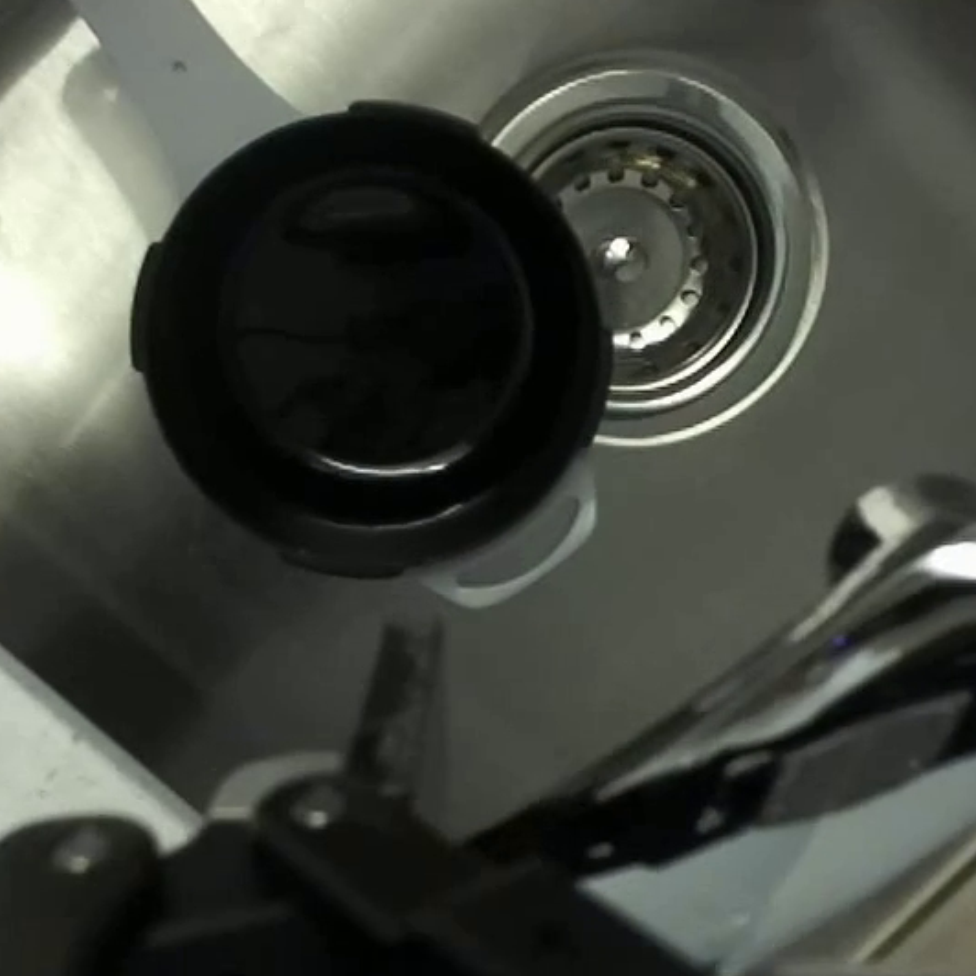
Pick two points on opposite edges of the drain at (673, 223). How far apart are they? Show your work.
Real size ~ 11.4 cm
Edges: (614, 60), (741, 410)
Size in pixels = sqrt((741 - 614)**2 + (410 - 60)**2) = 372 px
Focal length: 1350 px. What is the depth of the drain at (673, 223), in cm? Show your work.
Depth = focal length * real size / size in pixels = 1350 * 11.4 / 372 = 41.4 cm
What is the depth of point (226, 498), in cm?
33.2
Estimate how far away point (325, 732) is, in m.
0.421
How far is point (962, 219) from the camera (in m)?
0.413
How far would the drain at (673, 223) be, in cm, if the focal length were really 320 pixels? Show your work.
Depth = focal length * real size / size in pixels = 320 * 11.4 / 372 = 9.8 cm
